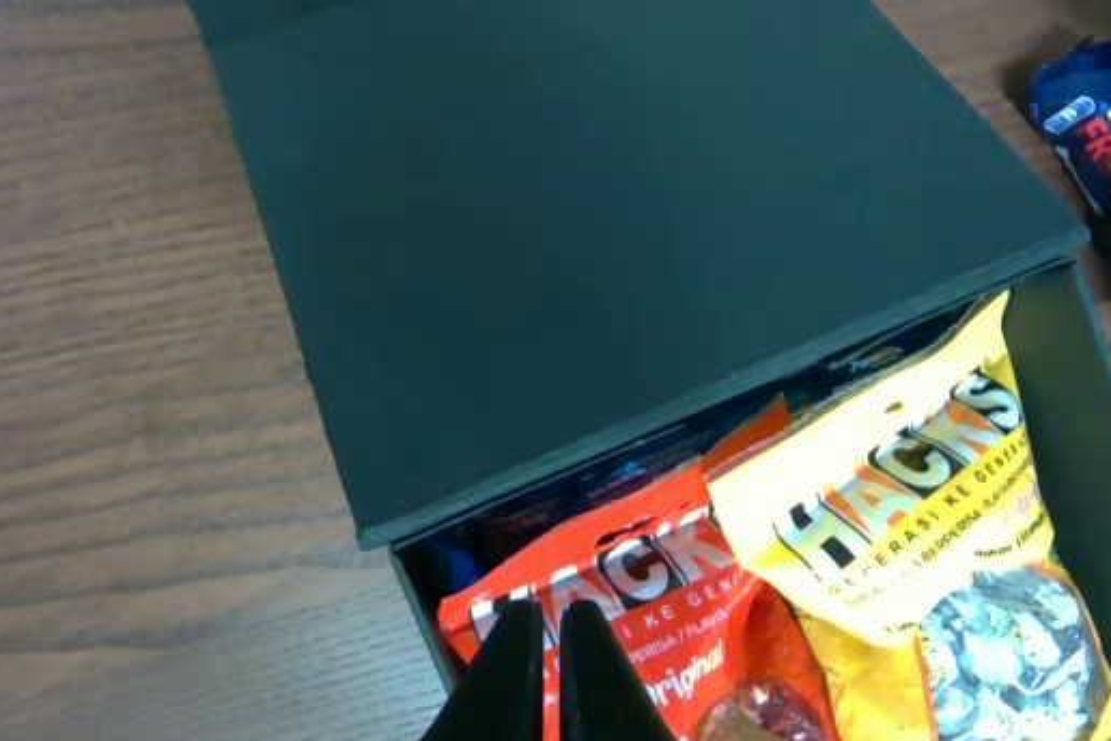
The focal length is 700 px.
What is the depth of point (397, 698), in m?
0.239
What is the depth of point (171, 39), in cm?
22.9
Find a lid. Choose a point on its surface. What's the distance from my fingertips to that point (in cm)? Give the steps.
Where the fingertips would meet: at (540, 636), depth ≈ 9.5 cm
Lid: at (612, 201), depth ≈ 19.1 cm
Forward = object depth - fingertip depth = 19.1 - 9.5 = 9.6 cm
Right of the fingertips ≈ 1.9 cm
Down from the fingertips ≈ -8.5 cm
Total distance = √(forward² + right² + down²) = √(9.6² + 1.9² + (-8.5)²) = 13.0 cm
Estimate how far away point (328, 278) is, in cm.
18.7
